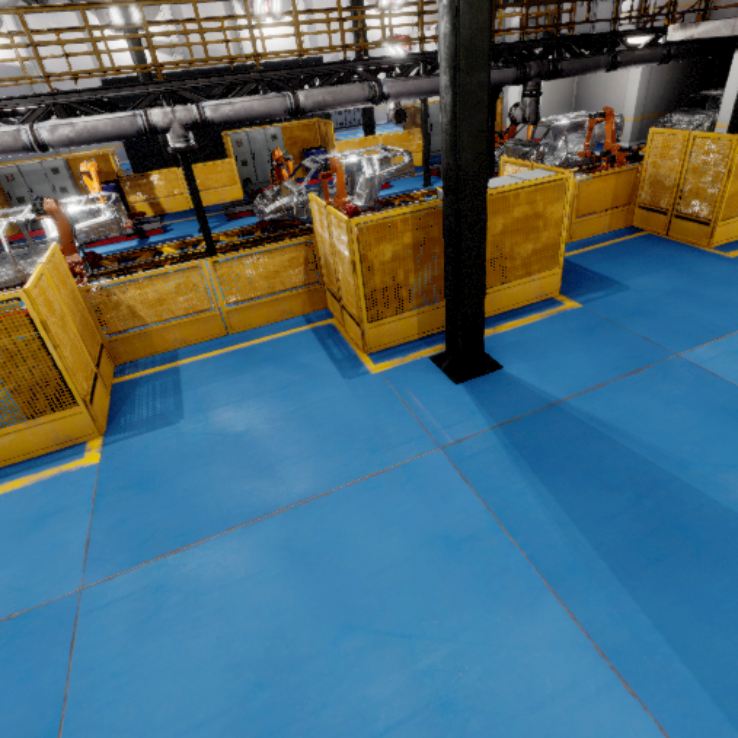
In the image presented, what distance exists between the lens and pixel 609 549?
14.6 feet

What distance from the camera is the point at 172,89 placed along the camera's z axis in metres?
9.35

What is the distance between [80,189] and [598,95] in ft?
71.4

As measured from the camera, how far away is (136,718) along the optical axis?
379 cm

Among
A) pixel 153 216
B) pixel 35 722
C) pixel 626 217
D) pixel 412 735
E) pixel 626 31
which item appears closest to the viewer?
pixel 412 735

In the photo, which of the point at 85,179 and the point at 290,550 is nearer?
the point at 290,550

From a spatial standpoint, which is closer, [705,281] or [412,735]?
[412,735]

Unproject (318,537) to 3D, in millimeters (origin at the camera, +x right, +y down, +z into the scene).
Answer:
(-516, 1720, 4925)

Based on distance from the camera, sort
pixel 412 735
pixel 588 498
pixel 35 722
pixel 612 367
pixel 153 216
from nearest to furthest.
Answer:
pixel 412 735
pixel 35 722
pixel 588 498
pixel 612 367
pixel 153 216

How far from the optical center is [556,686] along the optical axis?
11.9 ft

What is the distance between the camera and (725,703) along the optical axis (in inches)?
134

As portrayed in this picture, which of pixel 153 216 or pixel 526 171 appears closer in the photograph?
pixel 526 171

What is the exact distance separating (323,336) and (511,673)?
579 cm

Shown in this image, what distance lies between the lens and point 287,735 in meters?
3.58

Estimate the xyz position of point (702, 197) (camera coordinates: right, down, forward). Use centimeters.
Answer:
(708, -366, 950)

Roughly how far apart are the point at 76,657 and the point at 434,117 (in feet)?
72.0

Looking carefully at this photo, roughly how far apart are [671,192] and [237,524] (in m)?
11.1

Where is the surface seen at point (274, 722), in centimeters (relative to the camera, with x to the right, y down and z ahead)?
(-70, 262, 366)

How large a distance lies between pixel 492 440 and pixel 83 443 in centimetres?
554

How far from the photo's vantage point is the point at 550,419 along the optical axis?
5.95m

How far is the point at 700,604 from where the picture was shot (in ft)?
13.0

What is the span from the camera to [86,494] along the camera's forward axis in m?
5.81

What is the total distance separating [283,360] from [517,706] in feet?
18.5
